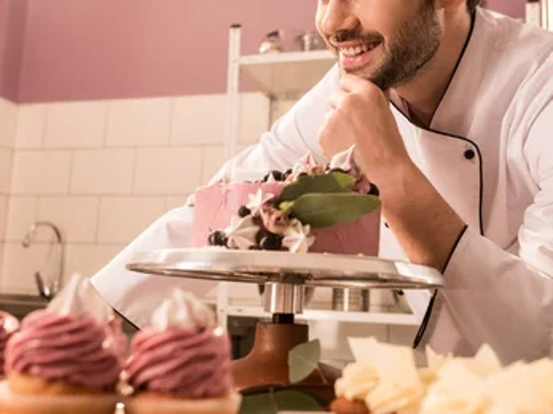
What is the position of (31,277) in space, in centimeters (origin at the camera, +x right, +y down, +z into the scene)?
(-110, 32, 354)

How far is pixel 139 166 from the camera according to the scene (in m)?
3.46

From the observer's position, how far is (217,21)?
11.3ft

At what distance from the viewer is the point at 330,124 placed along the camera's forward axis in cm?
125

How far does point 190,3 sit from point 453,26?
2226mm

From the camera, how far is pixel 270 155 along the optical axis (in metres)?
1.66

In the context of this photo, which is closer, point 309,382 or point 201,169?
point 309,382

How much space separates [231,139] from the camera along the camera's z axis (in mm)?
2876

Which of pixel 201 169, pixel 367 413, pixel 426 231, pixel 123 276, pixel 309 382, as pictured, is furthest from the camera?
pixel 201 169

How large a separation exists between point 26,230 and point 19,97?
0.65 m

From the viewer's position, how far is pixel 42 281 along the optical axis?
3438mm

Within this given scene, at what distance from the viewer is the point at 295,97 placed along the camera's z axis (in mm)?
3213

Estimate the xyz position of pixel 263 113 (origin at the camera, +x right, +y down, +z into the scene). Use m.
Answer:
(-0.05, -0.39, 3.23)

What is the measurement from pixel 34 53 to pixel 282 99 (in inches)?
52.1

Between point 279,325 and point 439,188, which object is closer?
point 279,325

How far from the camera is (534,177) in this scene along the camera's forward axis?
1.30m

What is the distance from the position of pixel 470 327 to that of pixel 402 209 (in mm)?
189

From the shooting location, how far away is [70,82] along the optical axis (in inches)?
145

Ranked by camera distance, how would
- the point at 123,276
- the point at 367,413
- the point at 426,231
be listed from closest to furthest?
the point at 367,413
the point at 426,231
the point at 123,276

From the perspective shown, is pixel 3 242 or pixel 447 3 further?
pixel 3 242

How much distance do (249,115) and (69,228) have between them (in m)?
0.99

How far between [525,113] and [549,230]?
0.28 m

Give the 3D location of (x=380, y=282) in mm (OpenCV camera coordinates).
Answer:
(135, 99, 1008)
